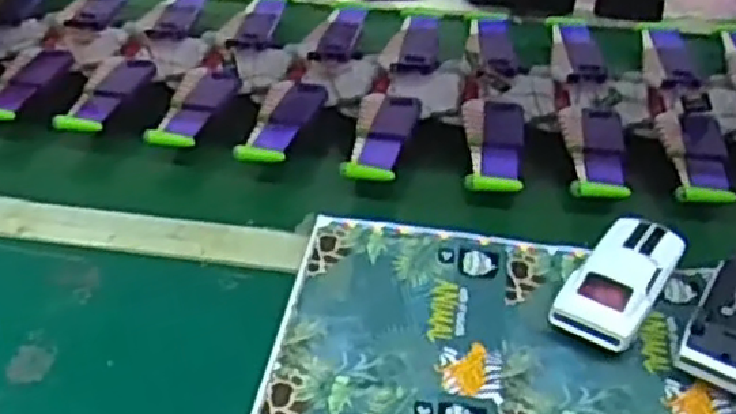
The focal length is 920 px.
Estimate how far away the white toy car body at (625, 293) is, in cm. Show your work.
Edge pixels: (653, 221), (581, 339)
Physical size ~ 9.6 cm
Size in the image = sqrt((653 - 581)**2 + (339 - 221)**2) = 138 px
Depth = focal length * physical size / size in the image = 920 * 9.6 / 138 = 64.0 cm
